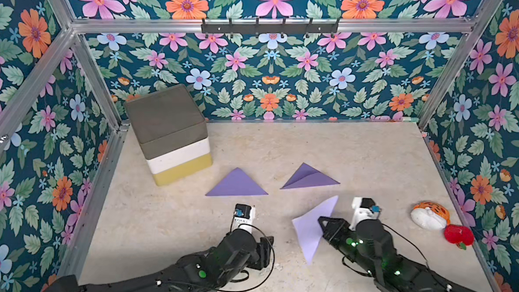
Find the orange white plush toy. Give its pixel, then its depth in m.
(428, 215), 0.907 m
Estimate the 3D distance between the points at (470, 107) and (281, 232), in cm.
70.8
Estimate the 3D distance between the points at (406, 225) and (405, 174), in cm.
20.0
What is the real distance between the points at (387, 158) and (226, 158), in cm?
56.6
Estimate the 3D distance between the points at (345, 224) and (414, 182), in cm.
45.4
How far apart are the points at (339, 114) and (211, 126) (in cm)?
50.1
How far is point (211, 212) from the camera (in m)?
0.990
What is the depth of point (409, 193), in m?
1.036
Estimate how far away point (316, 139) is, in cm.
118.2
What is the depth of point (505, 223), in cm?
87.3
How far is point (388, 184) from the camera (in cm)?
106.0
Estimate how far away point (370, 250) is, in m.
0.647
